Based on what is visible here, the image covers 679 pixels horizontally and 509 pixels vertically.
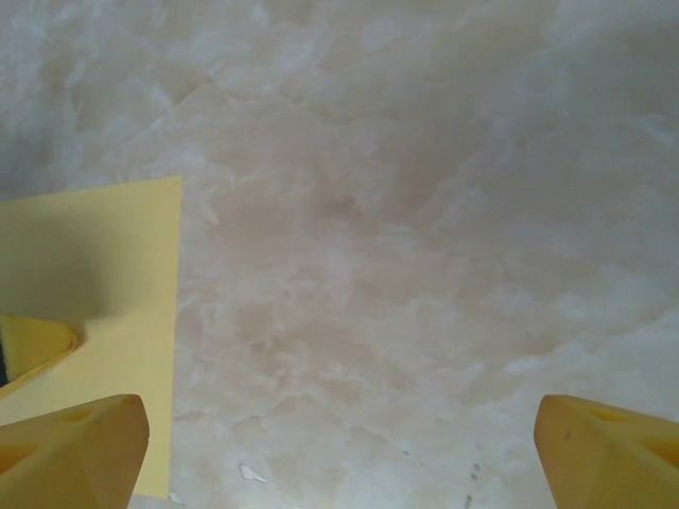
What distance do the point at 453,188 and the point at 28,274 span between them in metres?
0.31

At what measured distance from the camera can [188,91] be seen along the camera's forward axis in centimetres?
27.3

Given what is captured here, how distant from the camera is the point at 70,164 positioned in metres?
0.30

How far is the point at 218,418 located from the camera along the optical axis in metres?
0.24

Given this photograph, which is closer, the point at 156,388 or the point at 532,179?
the point at 532,179

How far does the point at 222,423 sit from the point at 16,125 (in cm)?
29.3

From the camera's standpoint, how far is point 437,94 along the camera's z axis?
0.22 metres

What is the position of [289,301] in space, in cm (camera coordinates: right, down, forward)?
(-2.8, 2.3, 23.0)

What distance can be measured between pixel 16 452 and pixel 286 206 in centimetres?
18.0

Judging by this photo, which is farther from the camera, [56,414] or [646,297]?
[646,297]

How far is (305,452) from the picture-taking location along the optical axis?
0.710 feet

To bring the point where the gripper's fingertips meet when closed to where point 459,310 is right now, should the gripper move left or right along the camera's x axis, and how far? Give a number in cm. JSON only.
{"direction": "right", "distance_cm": 5.7}

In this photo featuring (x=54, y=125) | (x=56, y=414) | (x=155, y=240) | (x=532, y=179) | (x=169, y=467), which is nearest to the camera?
(x=56, y=414)

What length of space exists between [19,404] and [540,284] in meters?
0.34

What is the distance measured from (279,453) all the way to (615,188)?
0.684 ft

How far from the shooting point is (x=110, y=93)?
29.8 centimetres

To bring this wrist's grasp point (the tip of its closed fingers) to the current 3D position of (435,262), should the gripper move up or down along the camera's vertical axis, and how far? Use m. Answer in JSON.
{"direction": "up", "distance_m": 0.034}

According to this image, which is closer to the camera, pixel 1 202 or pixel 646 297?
pixel 646 297

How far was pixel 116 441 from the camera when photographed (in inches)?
3.24

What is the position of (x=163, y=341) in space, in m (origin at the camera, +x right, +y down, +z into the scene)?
(-0.108, 0.051, 0.255)

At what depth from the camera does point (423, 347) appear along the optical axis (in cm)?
20.3

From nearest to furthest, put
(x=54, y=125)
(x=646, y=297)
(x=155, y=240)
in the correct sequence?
(x=646, y=297)
(x=155, y=240)
(x=54, y=125)

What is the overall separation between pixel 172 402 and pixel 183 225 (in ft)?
0.35

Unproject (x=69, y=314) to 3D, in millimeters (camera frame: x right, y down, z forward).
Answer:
(-186, 38, 285)

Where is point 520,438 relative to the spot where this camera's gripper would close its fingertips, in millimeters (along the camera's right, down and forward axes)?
(80, 44, 91)

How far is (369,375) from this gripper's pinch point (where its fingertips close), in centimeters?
12.0

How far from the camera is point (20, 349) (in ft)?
0.69
